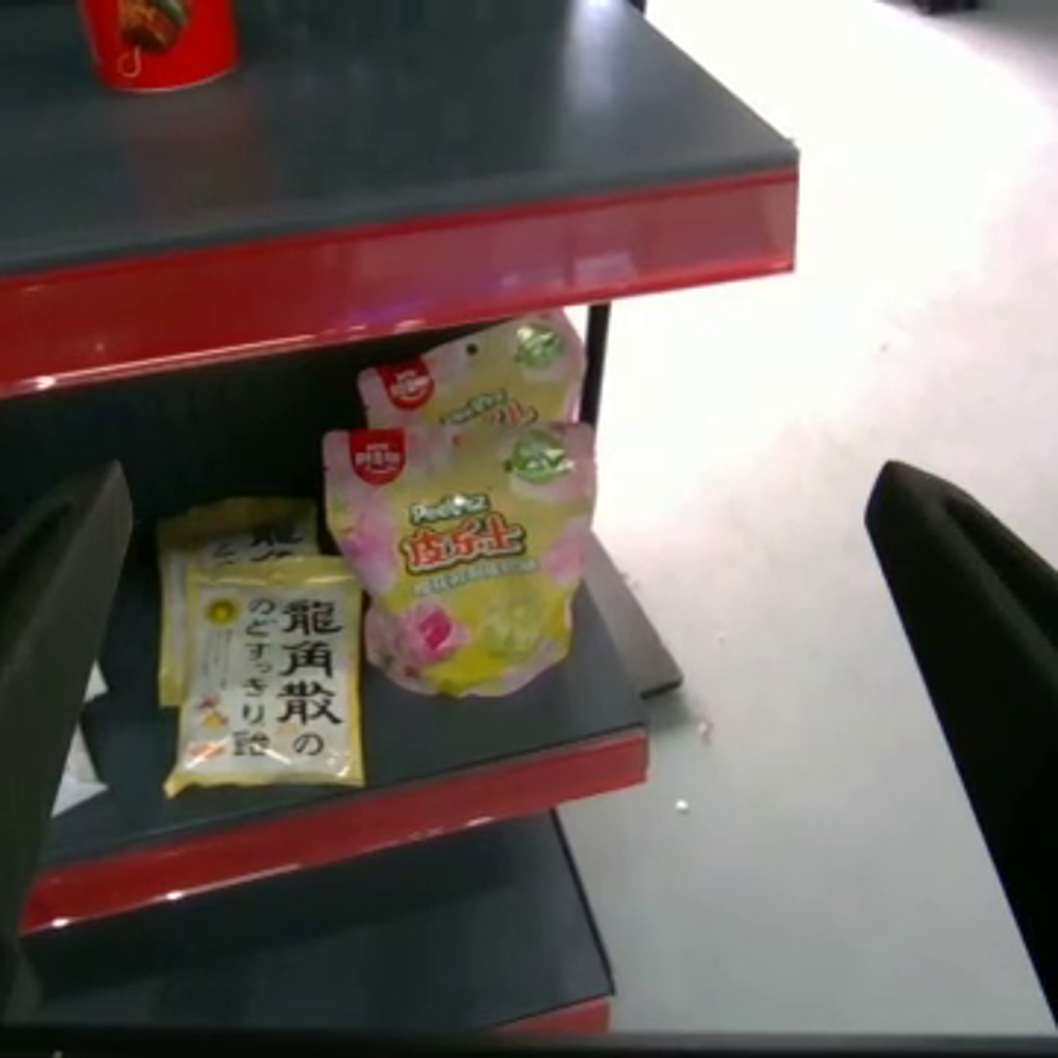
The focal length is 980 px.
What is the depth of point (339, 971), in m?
0.973
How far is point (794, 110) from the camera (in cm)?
252.7
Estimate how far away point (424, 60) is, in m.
0.452
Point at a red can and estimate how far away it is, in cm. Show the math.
Position in the image: (171, 60)
Edge pixels: (92, 45), (236, 45)
Size in the image = 236 - 92 = 144 px
Real size ≈ 6.3 cm
Distance = focal length · real size / size in the image = 980 · 6.3 / 144 = 42.9 cm
